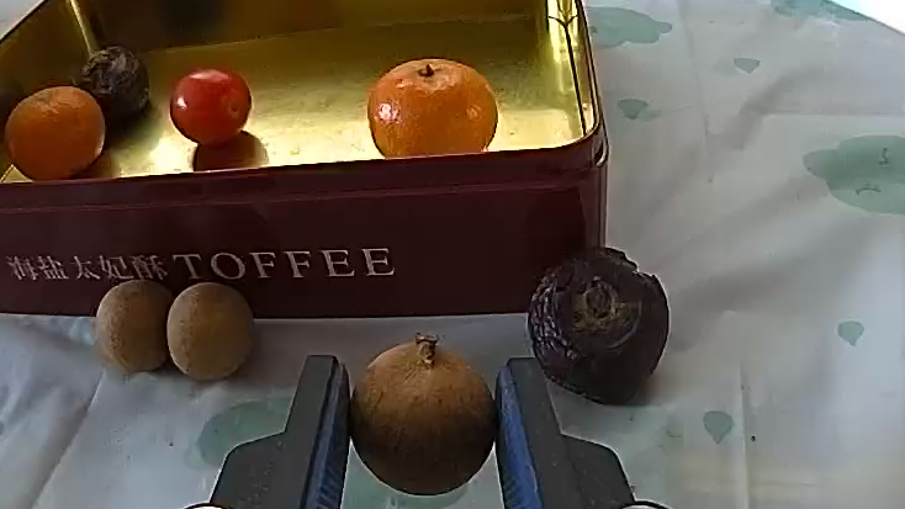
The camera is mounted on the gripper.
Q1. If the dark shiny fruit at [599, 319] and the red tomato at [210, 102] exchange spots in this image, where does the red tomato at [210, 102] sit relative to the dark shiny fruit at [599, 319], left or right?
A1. Right

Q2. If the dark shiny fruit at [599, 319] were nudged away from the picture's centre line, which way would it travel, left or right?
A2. Right

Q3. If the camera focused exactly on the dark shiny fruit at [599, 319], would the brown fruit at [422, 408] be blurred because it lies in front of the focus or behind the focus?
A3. In front of the focus

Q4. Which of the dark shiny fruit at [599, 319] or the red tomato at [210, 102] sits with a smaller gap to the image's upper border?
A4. The red tomato

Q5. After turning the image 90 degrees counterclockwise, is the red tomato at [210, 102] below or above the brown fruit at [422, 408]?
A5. Below

